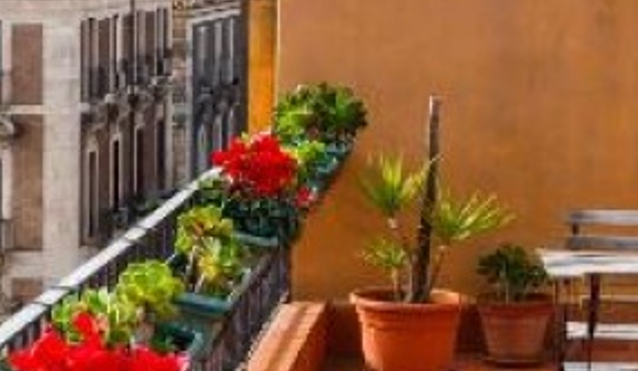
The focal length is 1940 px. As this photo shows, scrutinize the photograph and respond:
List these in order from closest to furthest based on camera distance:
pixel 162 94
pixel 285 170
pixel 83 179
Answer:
pixel 285 170, pixel 83 179, pixel 162 94

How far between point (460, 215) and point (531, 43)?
4.30ft

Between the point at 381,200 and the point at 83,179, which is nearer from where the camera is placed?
the point at 381,200

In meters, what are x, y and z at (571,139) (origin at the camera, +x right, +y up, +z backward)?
(1.18, 0.21, -9.07)

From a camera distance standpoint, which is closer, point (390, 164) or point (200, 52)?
point (390, 164)

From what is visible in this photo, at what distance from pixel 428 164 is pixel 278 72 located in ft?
4.57

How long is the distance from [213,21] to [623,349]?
36762 mm

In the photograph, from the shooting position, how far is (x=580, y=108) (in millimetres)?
9051

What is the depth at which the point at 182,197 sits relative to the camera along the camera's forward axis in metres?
6.52

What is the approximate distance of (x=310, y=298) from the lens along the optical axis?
903cm

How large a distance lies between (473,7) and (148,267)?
15.0 ft

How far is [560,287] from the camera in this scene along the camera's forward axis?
8.62 meters

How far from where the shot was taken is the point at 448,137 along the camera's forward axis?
9.10m

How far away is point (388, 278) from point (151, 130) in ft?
96.0

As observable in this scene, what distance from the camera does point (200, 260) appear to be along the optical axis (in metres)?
5.73

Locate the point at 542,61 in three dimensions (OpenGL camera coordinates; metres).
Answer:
(1.04, 0.58, -9.03)

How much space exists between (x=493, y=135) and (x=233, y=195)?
9.07 ft

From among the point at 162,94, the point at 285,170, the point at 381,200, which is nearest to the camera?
the point at 285,170

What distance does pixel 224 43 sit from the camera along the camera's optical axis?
47.1 m

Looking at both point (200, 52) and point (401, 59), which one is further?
point (200, 52)

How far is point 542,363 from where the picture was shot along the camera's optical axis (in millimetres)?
8605

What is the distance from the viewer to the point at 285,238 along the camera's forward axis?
6533mm

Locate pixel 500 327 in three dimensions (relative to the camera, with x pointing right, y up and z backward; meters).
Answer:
(0.79, -0.62, -8.52)
